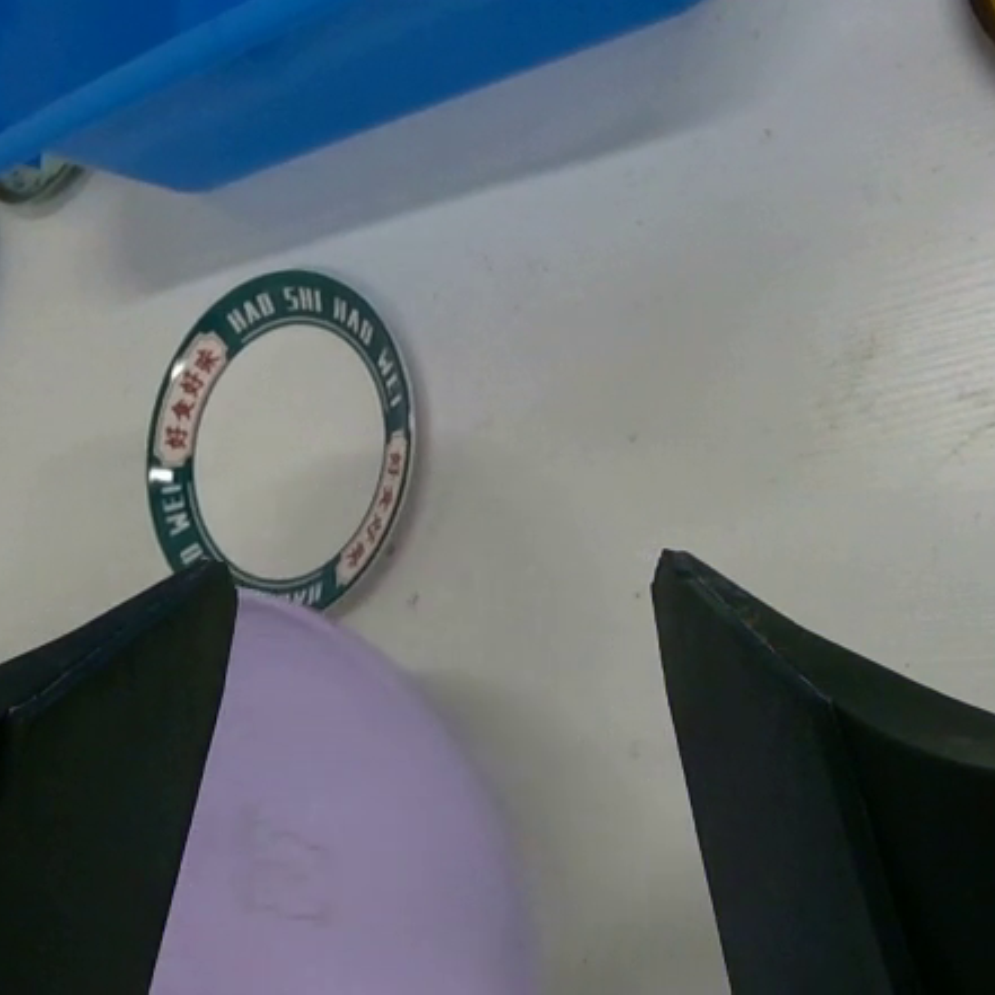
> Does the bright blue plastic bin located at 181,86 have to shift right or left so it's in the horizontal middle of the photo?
right
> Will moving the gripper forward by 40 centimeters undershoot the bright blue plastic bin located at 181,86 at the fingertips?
no
